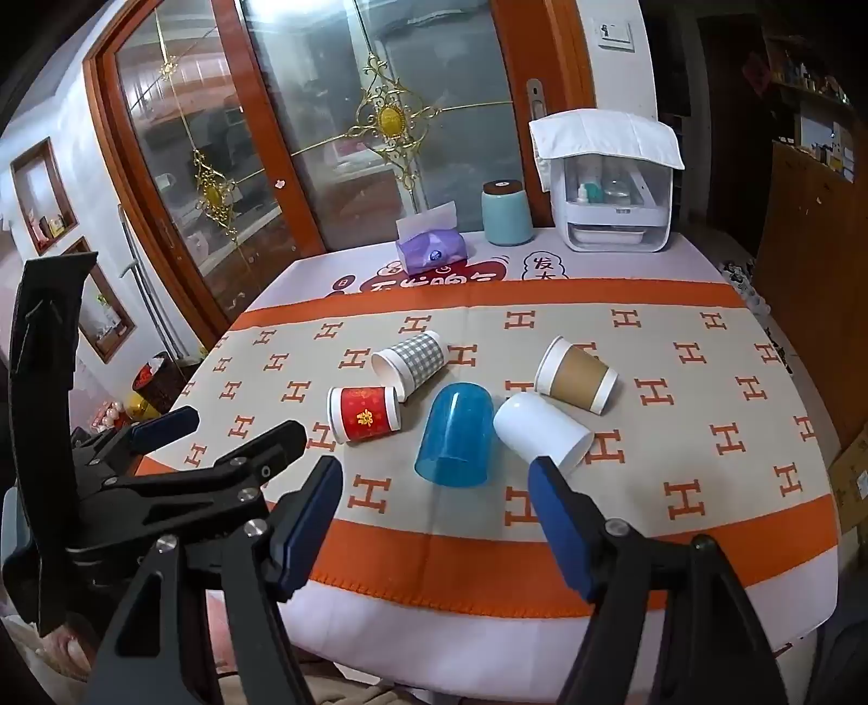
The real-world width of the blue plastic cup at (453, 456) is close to 70 millimeters.
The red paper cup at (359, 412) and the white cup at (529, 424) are 189 millimeters apart.
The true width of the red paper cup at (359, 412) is 84 millimeters.
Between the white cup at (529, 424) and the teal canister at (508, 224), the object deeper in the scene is the teal canister.
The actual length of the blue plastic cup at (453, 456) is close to 114 millimeters.
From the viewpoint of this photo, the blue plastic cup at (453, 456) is 306 millimeters away.
